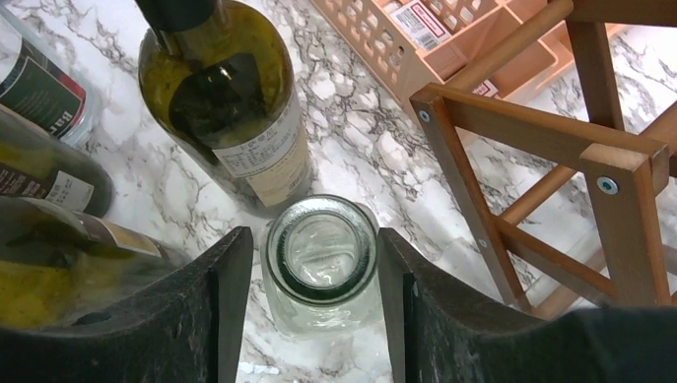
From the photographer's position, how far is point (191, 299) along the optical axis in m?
0.09

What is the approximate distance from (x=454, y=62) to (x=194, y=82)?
9.98 inches

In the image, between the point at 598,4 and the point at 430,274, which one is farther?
the point at 598,4

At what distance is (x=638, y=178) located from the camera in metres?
0.14

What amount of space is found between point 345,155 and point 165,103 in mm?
219

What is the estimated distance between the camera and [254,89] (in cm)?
18.8

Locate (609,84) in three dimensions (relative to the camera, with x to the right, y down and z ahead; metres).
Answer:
(0.175, -0.070, 0.276)

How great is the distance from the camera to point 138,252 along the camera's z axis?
253 mm

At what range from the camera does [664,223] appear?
14.68 inches

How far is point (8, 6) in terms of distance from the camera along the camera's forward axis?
0.43m

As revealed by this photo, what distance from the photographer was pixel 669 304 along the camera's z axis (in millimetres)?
178

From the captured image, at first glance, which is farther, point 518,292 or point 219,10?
point 518,292

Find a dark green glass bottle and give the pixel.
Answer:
(226, 99)

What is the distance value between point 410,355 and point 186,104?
14.5 centimetres

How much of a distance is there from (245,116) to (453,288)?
0.13 metres

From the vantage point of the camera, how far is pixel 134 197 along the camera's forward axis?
380 millimetres

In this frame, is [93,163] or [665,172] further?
[93,163]

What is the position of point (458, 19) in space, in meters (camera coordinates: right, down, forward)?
(0.108, -0.156, 0.382)
